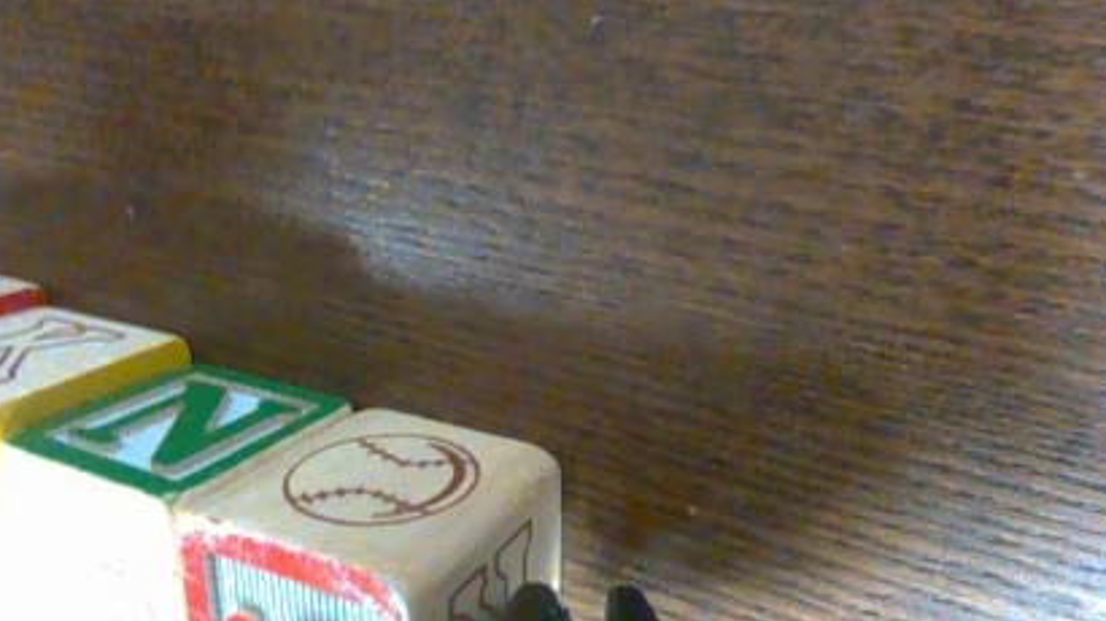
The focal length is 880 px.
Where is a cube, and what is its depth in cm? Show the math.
Location: (362, 549)
Edges: (187, 596), (508, 596)
Size in the image = 508 - 187 = 321 px
Actual size: about 3.2 cm
Distance from the camera = focal length * actual size / size in the image = 880 * 3.2 / 321 = 8.8 cm
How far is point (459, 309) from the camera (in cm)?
10.4
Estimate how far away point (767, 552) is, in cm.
9.5
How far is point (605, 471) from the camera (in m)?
0.10
